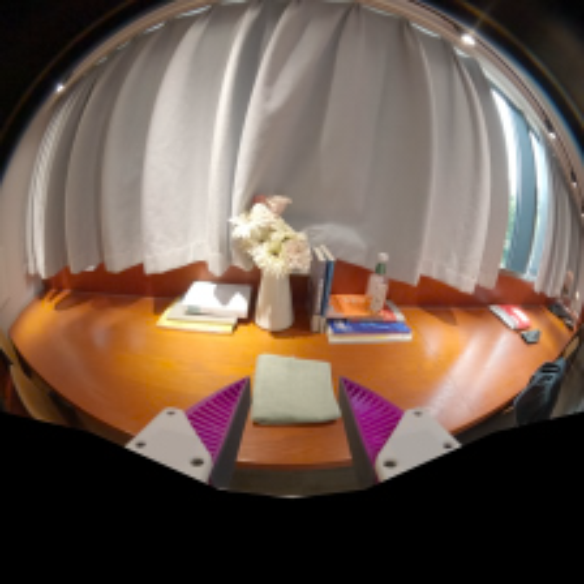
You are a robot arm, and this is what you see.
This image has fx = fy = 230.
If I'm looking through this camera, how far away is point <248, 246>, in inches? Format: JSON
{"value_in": 23.0}

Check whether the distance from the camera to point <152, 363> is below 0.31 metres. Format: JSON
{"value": false}

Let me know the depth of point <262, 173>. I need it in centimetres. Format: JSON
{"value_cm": 58.5}

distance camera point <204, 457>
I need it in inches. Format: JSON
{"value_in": 2.5}

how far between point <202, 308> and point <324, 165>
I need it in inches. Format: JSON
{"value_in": 24.1}

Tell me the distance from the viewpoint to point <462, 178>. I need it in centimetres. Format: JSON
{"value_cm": 57.9}

